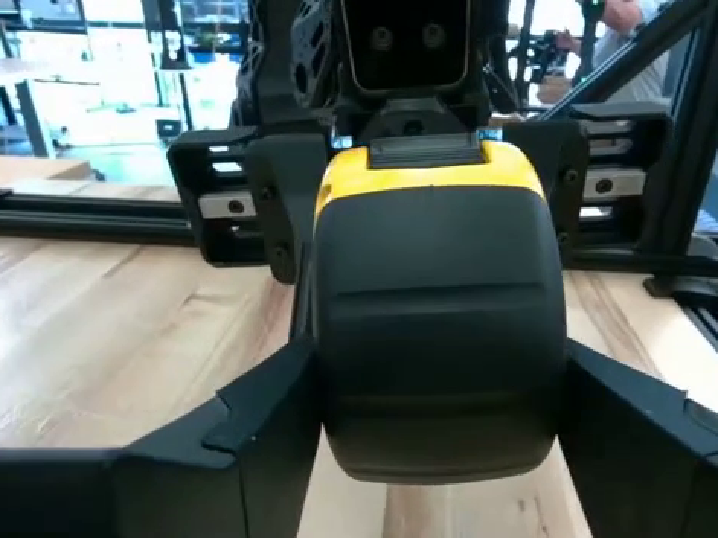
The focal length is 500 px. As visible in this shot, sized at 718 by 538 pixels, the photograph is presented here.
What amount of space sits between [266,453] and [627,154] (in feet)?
0.546

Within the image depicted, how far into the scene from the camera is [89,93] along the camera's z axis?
3.934 metres

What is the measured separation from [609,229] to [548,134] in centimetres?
5.6

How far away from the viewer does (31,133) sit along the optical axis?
3262 millimetres

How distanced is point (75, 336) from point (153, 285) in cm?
7.9

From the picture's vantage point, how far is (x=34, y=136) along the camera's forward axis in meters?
3.273

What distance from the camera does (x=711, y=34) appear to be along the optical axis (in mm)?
352

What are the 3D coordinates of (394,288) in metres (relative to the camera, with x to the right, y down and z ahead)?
(0.006, 0.004, 0.088)

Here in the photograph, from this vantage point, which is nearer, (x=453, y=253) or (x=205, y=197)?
(x=453, y=253)

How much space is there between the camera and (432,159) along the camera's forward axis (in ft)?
0.340

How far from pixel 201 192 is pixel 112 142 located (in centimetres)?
406.0

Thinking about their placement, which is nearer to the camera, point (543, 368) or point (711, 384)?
point (543, 368)

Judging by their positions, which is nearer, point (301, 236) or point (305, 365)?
point (305, 365)

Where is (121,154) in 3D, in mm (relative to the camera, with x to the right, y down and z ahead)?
(-1661, -801, 3562)

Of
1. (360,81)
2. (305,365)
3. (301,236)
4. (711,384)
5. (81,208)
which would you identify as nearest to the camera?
(305,365)

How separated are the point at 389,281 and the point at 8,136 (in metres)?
4.254

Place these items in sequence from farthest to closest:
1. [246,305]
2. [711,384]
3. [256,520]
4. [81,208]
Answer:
[81,208]
[246,305]
[711,384]
[256,520]

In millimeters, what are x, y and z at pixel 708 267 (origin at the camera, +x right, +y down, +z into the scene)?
(318, -1, 426)

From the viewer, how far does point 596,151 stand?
0.176 meters

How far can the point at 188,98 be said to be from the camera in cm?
383.1

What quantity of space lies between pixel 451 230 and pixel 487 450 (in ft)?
0.137

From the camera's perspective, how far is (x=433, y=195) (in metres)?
0.095

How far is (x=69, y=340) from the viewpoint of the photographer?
0.359 metres
